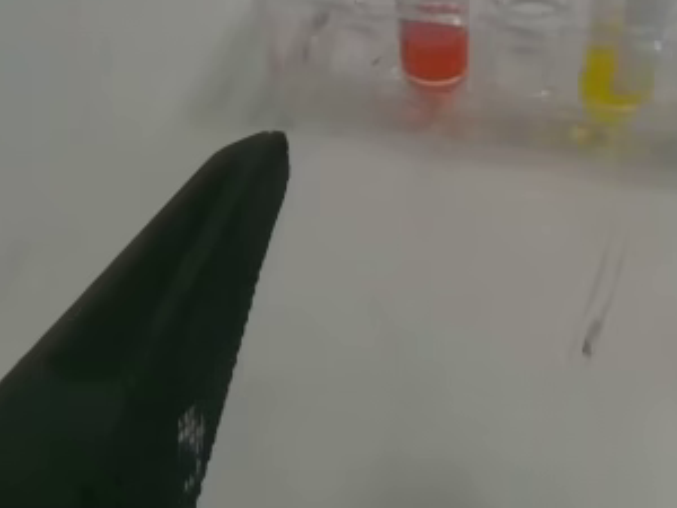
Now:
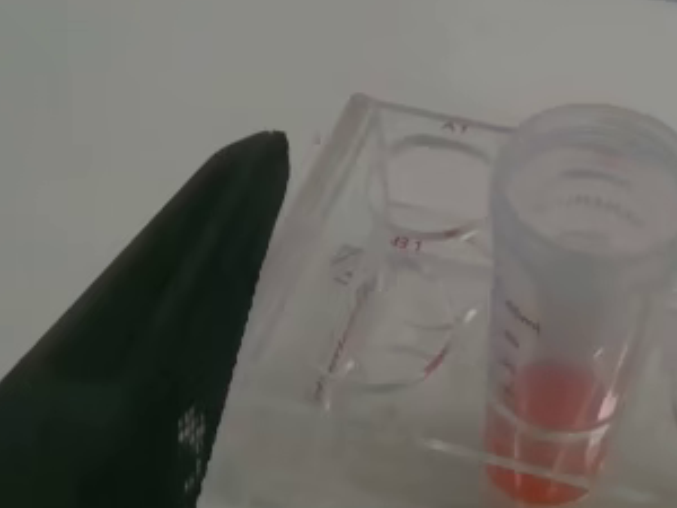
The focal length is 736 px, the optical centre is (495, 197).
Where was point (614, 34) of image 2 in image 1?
out of view
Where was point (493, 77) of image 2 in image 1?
out of view
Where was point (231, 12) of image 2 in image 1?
out of view
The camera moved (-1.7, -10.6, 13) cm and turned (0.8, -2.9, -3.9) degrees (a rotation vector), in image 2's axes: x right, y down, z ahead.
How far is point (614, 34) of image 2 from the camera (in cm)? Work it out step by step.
Same point in image 1: out of view, so can't triangulate
Estimated depth ≈ 33.5 cm
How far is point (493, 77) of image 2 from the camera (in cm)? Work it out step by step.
Same point in image 1: out of view, so can't triangulate
Estimated depth ≈ 31.1 cm
